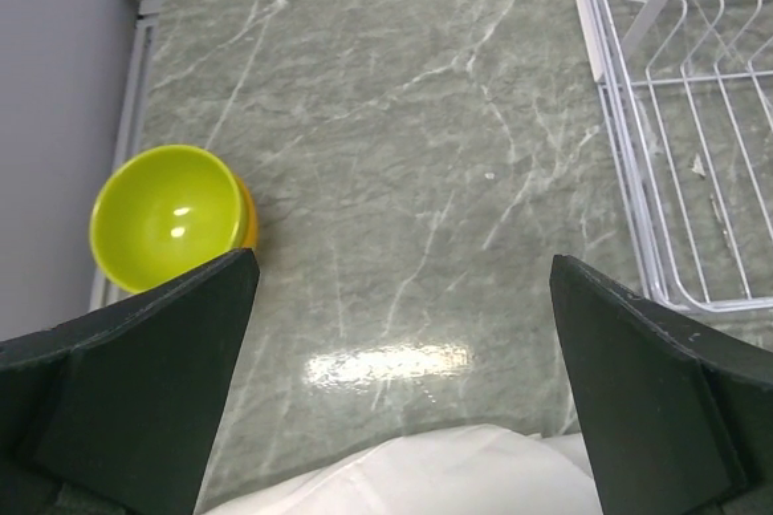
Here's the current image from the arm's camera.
To reach the yellow-green bowl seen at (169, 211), the hand has to go left.
The gap from the gripper tips to the white cloth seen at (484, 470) is around 0.24 m.
The camera sees the yellow-green bowl at a depth of 0.41 m.
